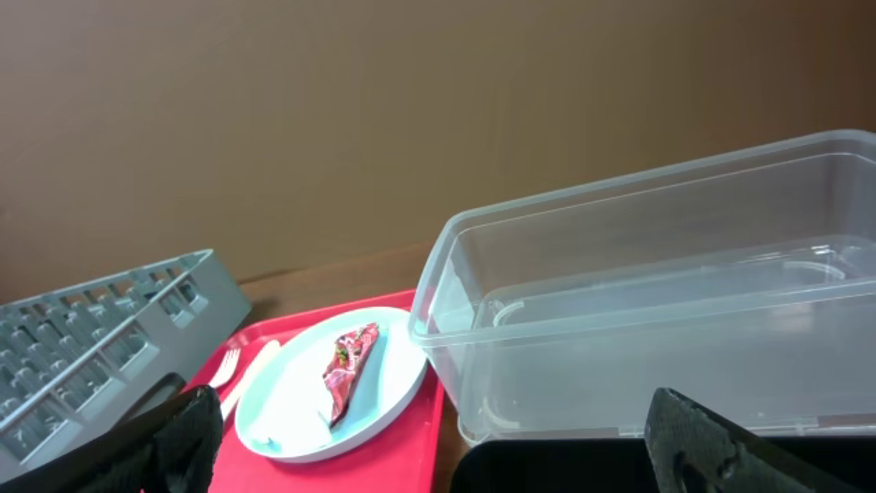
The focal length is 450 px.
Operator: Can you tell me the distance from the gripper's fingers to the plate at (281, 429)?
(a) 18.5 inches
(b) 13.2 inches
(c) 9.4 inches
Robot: b
